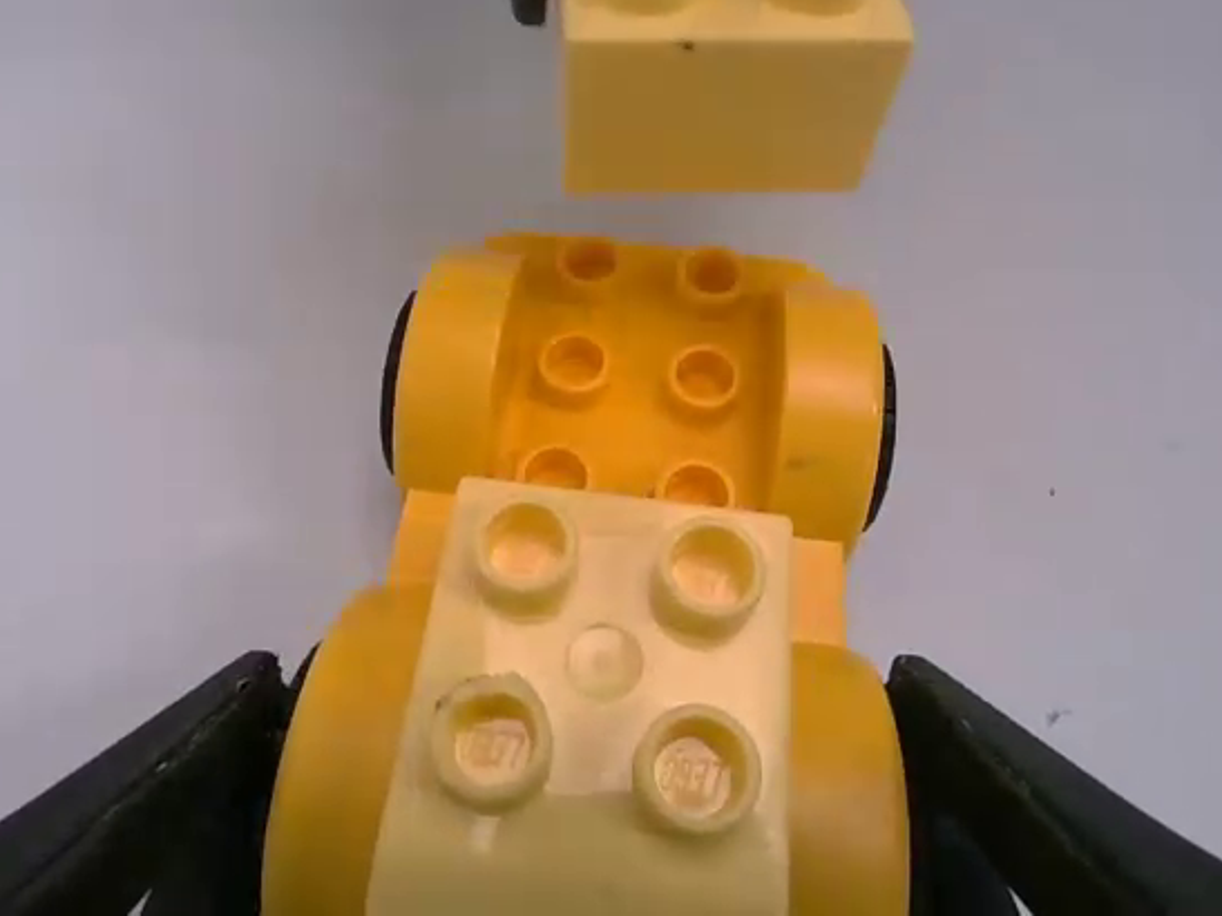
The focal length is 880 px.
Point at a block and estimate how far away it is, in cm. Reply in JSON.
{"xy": [724, 106], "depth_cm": 8.3}
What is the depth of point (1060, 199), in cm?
15.6
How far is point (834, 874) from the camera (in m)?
0.072
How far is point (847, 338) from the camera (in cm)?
10.1
